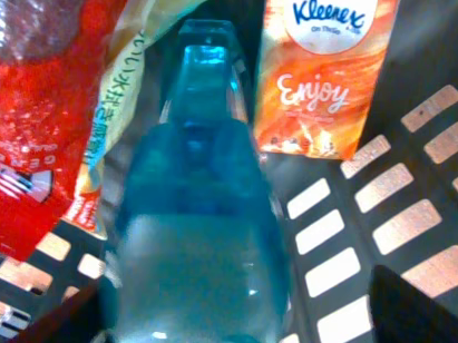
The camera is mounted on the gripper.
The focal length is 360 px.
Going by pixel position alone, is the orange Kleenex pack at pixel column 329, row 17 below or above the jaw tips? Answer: Above.
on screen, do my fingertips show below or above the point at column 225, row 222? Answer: Below.
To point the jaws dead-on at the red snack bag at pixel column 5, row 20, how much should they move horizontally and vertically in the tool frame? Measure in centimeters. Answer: 5.6 cm to the left, then 6.4 cm up.
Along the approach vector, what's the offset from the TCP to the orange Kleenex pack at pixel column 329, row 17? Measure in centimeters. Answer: About 7.5 cm.
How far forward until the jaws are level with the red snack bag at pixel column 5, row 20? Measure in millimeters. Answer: About 19 mm.
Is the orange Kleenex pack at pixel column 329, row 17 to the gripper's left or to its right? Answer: Right.
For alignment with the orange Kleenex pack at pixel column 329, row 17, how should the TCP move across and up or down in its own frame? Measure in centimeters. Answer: 3.1 cm to the right, then 6.0 cm up.
